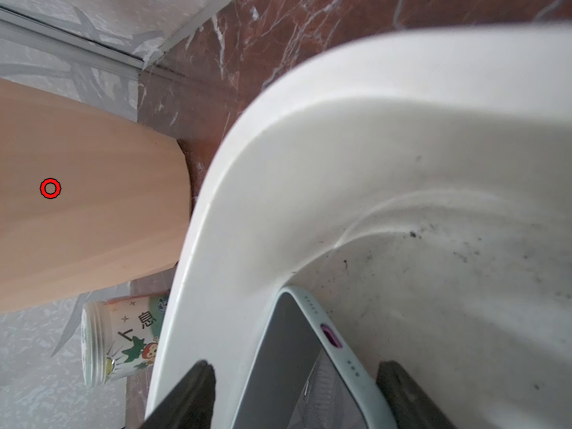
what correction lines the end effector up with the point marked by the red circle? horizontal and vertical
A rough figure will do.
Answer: 18 centimetres to the left, 2 centimetres up.
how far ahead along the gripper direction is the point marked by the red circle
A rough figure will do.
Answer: 12 centimetres.
